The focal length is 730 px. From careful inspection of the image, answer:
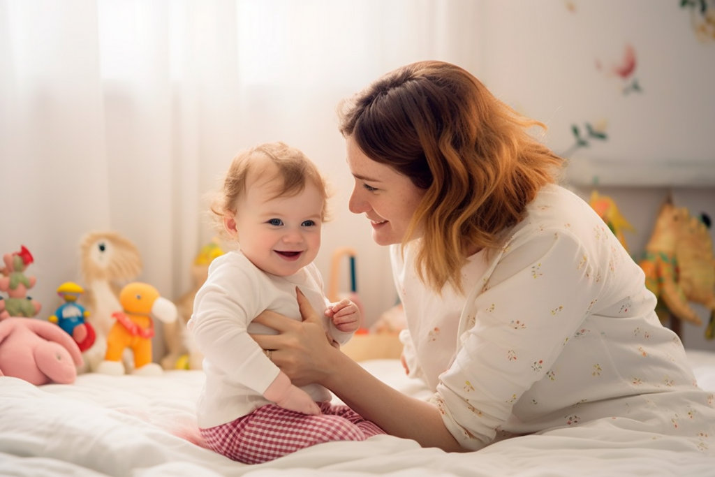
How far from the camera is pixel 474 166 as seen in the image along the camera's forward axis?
132cm

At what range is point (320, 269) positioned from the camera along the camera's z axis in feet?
8.70

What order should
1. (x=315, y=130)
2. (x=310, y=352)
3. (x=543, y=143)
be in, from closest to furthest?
1. (x=310, y=352)
2. (x=543, y=143)
3. (x=315, y=130)

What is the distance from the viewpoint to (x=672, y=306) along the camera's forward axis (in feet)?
9.03

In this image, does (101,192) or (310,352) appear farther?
(101,192)

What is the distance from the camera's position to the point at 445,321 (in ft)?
5.30

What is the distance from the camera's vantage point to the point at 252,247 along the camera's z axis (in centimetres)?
133

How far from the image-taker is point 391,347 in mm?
2404

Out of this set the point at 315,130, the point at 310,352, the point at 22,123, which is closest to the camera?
the point at 310,352

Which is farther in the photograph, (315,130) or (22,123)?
(315,130)

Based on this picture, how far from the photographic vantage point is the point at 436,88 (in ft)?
4.41

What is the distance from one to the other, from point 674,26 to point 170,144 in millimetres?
2058

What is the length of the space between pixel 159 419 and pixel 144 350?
717 millimetres

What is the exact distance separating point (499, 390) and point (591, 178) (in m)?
1.83

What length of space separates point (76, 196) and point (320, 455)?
1455 mm

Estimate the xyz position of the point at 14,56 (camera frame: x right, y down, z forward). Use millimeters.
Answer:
(-1003, -531, 2148)

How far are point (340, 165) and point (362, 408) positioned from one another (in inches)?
54.5

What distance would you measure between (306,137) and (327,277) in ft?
1.66

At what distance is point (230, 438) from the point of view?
4.09ft

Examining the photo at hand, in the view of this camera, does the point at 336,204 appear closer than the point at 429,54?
Yes

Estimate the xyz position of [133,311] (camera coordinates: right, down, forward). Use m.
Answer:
(-0.66, 0.21, 2.14)

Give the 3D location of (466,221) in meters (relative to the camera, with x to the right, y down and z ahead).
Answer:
(0.20, -0.03, 1.35)

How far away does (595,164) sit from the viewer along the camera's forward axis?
2.91 metres
